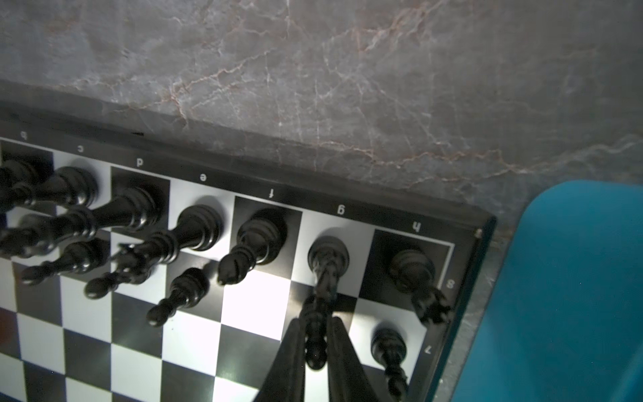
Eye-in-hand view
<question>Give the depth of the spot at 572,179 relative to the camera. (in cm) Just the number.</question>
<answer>9.6</answer>
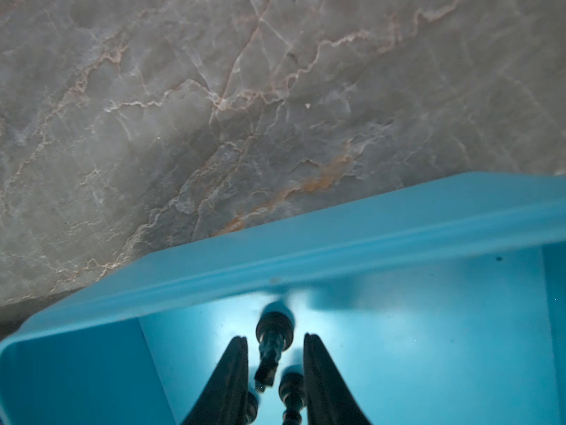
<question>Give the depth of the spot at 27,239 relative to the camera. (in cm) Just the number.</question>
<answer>13.2</answer>
